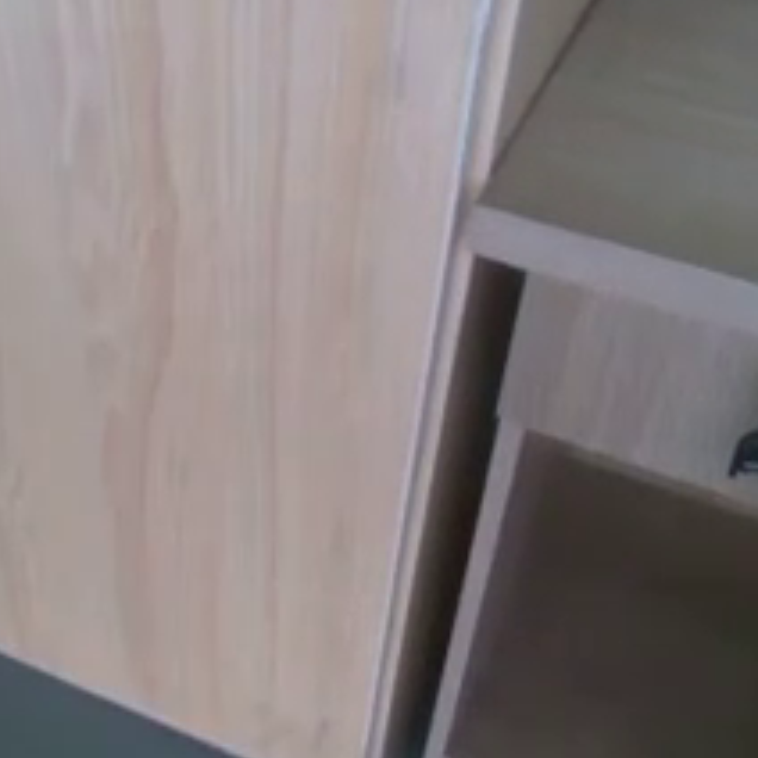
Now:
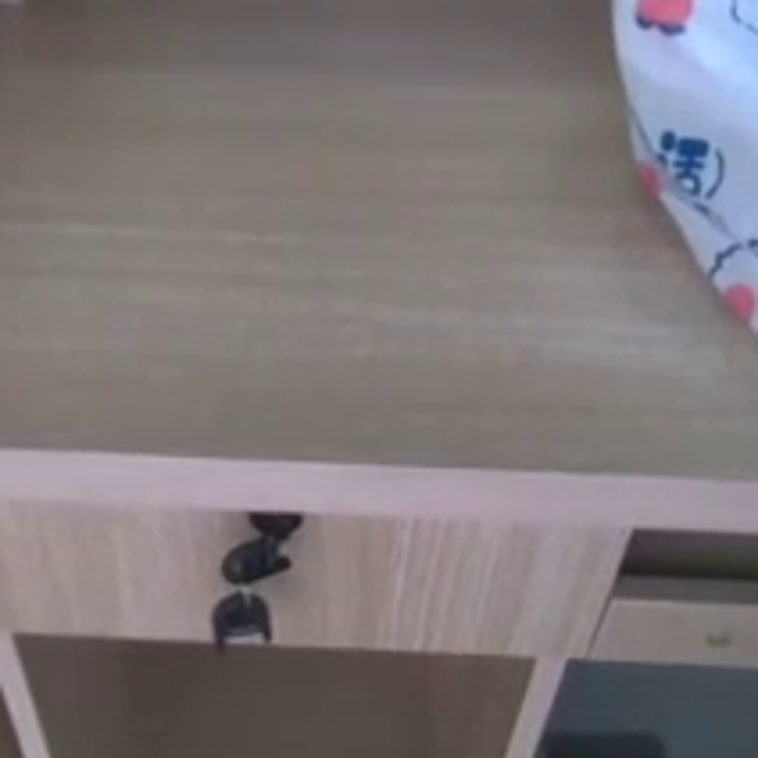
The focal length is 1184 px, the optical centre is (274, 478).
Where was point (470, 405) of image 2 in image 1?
out of view
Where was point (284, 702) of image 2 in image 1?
[648, 639]
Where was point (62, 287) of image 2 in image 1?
[688, 150]
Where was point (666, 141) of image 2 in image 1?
out of view
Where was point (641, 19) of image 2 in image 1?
out of view
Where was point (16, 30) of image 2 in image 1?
out of view
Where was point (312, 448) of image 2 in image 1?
out of view
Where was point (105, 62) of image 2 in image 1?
out of view
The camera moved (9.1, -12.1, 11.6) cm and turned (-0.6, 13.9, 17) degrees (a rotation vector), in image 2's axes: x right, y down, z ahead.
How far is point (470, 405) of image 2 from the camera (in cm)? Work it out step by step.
Match in image 1: out of view, so can't triangulate
Depth ≈ 44.5 cm
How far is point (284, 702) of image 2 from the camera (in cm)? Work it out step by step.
Match in image 1: (648, 639)
Lens distortion: small
Corrected for the turn = (648, 639) rotated by (0.6, -13.9, -17) degrees = (380, 550)
Shift in y = 550 - 702 = -152 px
Pixels from centre = 550 - 478 = 72 px
Depth = (focal length * move down - pixels from centre * move ahead) / shift = (1184 * (-12.1) - 72 * 11.6) / (-152) = (-14326.4 - 835.2) / (-152) = -15161.6 / (-152) = 99.7 cm
